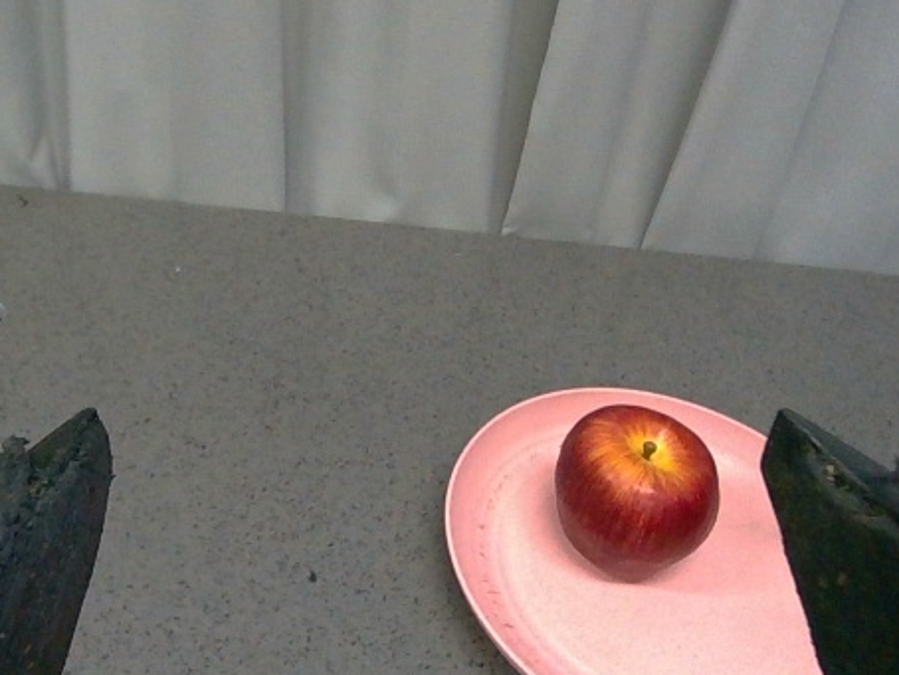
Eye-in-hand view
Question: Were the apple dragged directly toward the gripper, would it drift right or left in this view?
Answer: left

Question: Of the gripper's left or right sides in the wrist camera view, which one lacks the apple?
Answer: left

